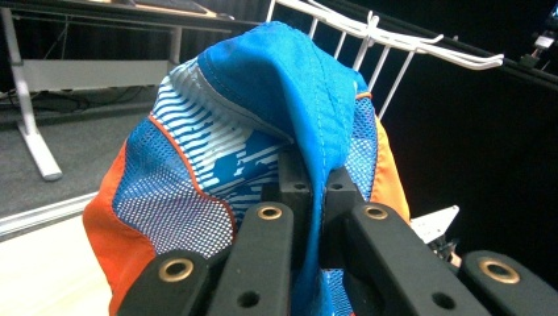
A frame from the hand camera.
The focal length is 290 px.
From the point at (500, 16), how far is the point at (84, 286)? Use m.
1.47 meters
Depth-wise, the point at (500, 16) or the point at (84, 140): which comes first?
The point at (500, 16)
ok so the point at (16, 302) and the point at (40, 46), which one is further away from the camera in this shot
The point at (40, 46)
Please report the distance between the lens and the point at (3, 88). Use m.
1.63 meters
